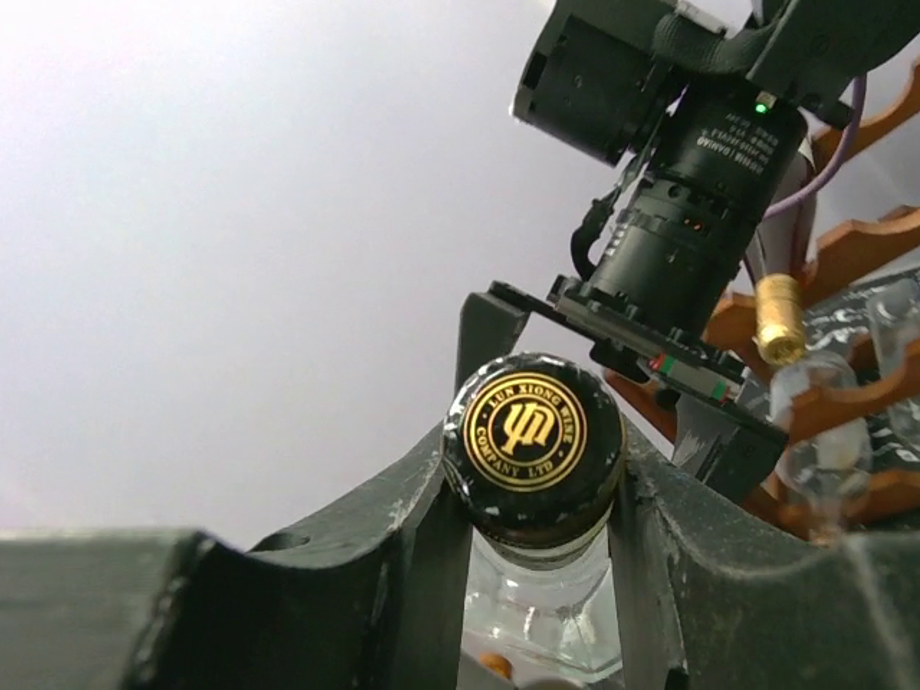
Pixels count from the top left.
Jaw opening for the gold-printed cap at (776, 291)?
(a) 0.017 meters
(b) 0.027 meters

(b)

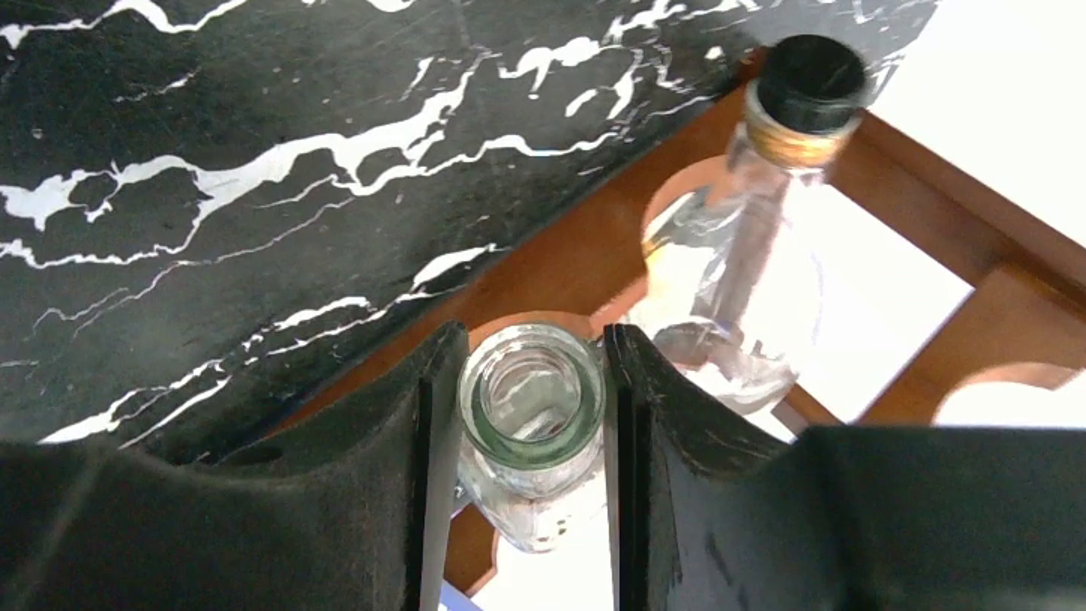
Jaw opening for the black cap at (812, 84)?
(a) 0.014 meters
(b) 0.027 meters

(b)

